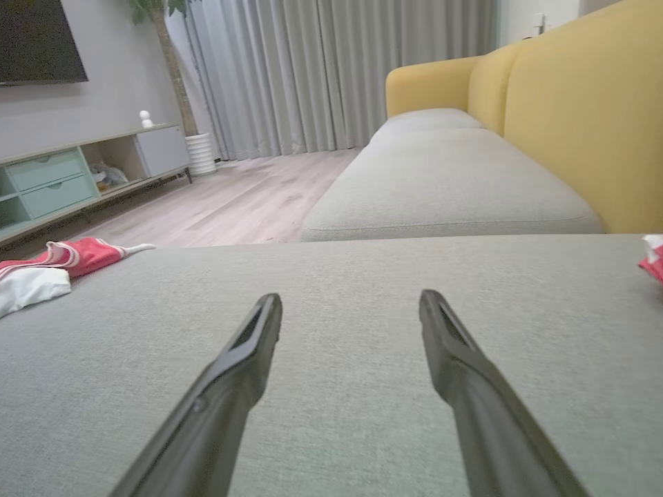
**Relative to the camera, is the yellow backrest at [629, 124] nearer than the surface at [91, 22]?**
yep

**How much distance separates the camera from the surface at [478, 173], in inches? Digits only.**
29.2

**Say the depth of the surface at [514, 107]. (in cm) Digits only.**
128.6

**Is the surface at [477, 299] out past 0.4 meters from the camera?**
nope

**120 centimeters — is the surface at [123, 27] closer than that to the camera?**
nope

